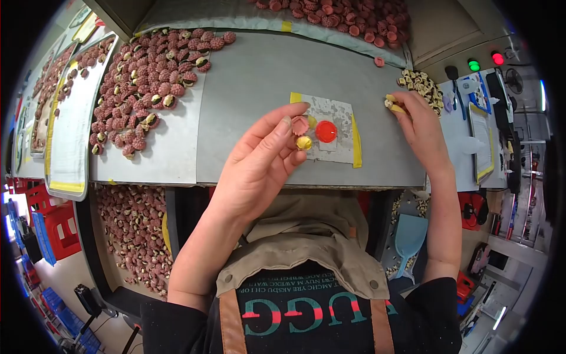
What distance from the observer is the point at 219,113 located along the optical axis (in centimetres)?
21.7

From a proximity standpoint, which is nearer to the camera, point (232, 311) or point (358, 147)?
point (232, 311)

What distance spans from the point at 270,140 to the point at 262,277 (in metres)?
0.159

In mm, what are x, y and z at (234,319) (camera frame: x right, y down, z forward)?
(-49, 146, 148)

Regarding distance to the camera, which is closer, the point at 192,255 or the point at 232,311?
the point at 232,311

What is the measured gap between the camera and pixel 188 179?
0.716ft

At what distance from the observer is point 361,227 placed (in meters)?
0.404

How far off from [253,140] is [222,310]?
7.56 inches

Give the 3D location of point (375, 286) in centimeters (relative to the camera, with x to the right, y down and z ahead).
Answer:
(11.1, 12.3, 16.6)

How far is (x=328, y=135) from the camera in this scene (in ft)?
0.759

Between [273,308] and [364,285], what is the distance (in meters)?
0.104

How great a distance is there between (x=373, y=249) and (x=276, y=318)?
1.647ft

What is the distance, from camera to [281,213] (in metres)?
0.349

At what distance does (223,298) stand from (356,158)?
0.254 m

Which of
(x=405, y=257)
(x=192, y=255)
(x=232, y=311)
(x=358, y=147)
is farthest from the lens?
(x=405, y=257)

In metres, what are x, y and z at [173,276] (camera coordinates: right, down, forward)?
(-0.172, 0.151, 0.226)

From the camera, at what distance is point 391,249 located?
647mm

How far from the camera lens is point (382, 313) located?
0.440 ft

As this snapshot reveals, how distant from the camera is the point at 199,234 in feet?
0.664

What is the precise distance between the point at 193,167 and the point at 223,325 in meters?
0.195

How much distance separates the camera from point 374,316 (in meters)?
0.131

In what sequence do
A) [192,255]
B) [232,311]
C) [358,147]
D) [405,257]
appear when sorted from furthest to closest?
[405,257] → [358,147] → [192,255] → [232,311]
